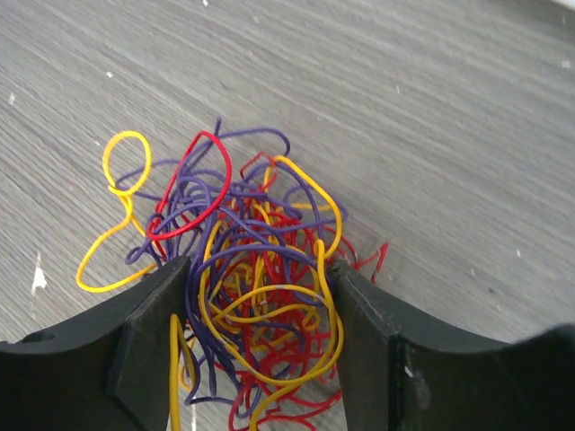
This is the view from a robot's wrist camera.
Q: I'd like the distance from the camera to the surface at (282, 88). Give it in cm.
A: The depth is 21.3cm.
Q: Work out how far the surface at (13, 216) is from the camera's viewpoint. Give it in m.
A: It's 0.218m away.
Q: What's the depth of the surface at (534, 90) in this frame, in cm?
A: It's about 19.4cm away.
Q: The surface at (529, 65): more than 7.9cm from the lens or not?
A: yes
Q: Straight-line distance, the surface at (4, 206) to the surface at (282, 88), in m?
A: They're about 0.179m apart.
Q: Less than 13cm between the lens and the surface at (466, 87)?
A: no
